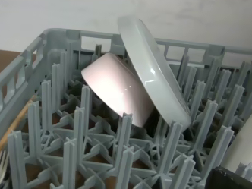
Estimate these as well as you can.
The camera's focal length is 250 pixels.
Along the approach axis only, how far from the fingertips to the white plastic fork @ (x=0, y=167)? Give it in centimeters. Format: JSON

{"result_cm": 14.4}

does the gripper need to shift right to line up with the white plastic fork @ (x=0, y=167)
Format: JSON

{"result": false}

